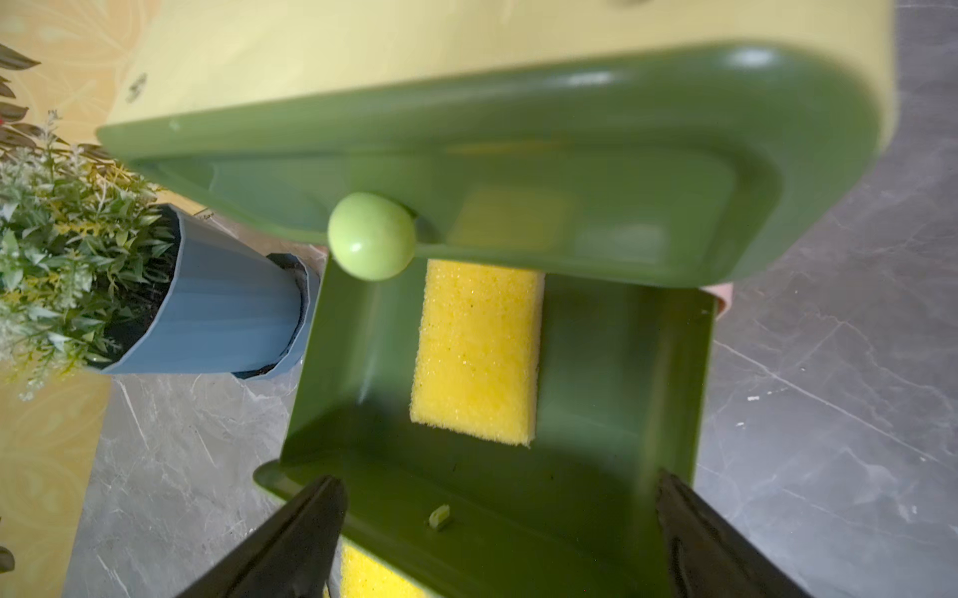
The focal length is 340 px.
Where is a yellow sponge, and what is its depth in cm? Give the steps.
Pixel: (477, 358)
Edge pixels: (418, 345), (537, 359)
Apparent span = sqrt((537 - 418)^2 + (359 - 345)^2) = 120 px
Real span: about 6.6 cm
Distance from the camera = focal length * real span / apparent span = 340 * 6.6 / 120 = 18.7 cm
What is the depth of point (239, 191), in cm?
11.6
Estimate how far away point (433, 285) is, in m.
0.190
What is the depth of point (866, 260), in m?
0.209
